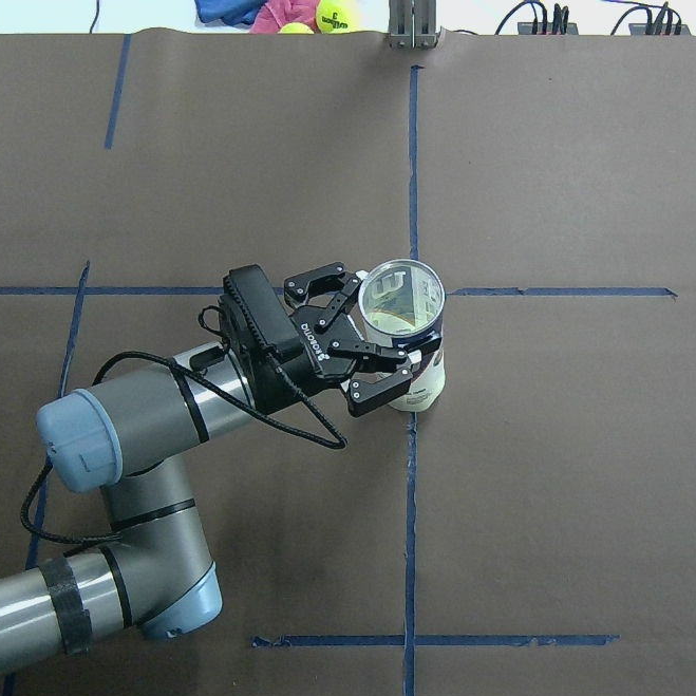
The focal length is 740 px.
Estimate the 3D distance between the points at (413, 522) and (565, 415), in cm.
21.2
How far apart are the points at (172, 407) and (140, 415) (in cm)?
2.4
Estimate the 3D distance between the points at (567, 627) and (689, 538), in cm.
16.5
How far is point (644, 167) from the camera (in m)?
0.97
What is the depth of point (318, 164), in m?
0.96
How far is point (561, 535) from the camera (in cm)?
79.4
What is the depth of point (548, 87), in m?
1.02
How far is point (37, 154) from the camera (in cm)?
97.0
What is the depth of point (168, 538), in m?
0.65
